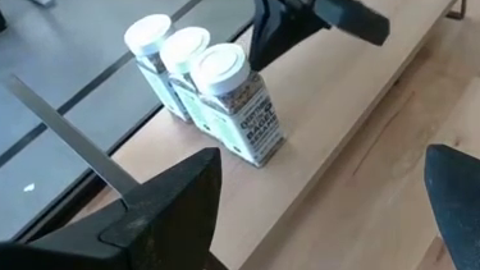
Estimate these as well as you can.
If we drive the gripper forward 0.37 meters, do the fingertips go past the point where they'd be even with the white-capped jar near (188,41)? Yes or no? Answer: Yes
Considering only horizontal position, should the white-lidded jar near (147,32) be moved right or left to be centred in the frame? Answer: Right
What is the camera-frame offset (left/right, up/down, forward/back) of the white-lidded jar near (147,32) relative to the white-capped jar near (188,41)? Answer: 0.041 meters to the left; 0.011 meters up; 0.023 meters forward
